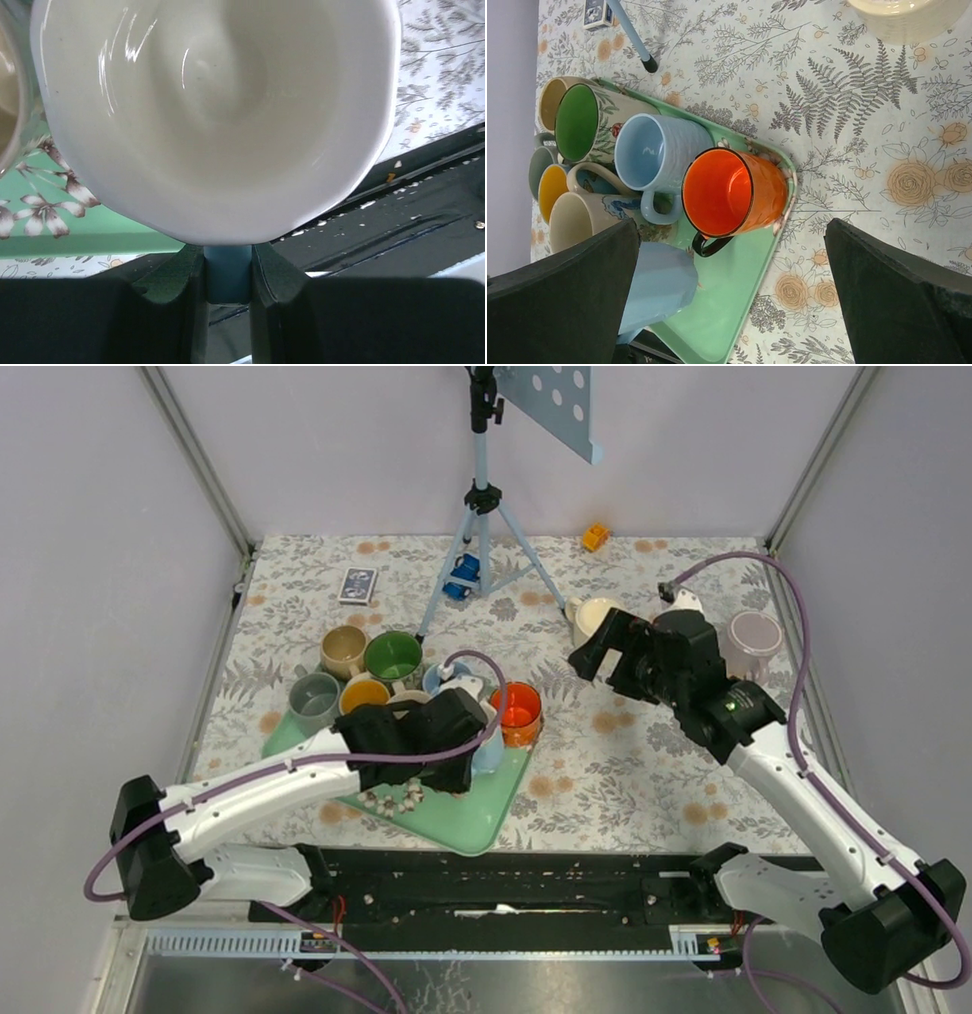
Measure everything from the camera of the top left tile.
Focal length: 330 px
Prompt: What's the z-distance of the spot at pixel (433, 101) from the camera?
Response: 297mm

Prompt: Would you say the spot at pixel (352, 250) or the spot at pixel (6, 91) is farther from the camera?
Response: The spot at pixel (352, 250)

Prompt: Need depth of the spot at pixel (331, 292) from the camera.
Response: 33mm

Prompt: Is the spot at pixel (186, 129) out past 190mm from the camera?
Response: No

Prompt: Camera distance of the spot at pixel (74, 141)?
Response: 73mm

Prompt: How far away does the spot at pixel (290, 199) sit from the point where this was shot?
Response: 83mm

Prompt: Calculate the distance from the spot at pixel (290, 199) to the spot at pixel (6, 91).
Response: 233mm

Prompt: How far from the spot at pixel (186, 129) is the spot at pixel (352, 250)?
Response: 289mm

